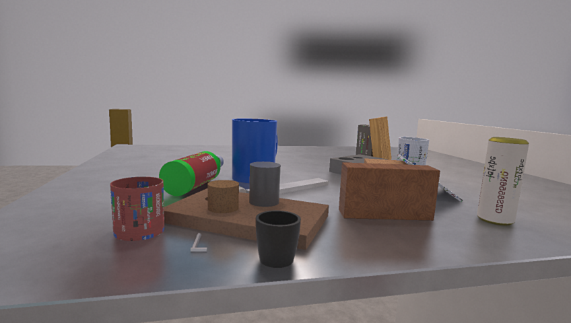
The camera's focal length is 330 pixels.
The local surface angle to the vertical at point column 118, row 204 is 0 deg.
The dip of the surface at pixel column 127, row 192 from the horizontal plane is 90 deg.
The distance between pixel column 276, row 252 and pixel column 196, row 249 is 10.0 centimetres.
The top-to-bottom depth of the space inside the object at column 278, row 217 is 4.3 centimetres.
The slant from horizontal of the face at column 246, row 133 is 90 deg.
